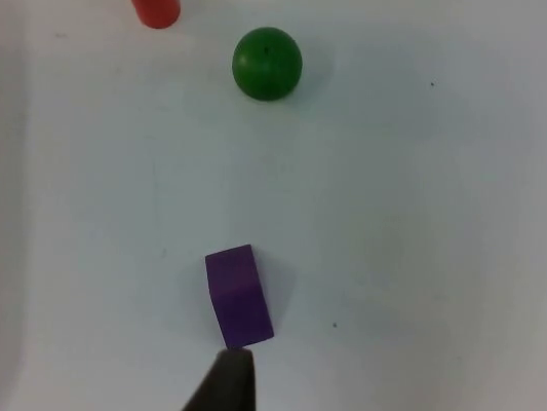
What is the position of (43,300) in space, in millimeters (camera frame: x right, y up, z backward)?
(-138, -57, -380)

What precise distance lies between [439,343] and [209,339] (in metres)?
0.13

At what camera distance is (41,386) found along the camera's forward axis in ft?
1.20

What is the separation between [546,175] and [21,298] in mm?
329

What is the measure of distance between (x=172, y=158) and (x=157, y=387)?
0.464 ft

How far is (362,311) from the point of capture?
369mm

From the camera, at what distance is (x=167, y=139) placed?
1.333 feet

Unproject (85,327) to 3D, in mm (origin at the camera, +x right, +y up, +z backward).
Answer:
(-112, -73, -374)

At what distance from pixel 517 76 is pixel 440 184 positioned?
9.0cm

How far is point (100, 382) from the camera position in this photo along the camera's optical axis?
1.194 ft

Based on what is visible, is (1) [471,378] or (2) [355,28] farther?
(2) [355,28]

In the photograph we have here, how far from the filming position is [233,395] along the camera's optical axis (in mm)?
92

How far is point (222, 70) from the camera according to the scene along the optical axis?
1.374ft

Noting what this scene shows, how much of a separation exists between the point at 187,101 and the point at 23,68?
0.11 meters

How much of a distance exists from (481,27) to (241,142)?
177 millimetres

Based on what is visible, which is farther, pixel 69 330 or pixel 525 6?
pixel 525 6

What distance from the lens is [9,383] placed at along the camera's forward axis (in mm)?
366

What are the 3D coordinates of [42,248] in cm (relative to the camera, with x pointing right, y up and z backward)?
(-14.2, -2.6, -38.9)

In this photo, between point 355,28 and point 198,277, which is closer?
point 198,277

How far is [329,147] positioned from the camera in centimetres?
40.0

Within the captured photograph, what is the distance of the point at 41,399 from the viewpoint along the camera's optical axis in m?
0.36
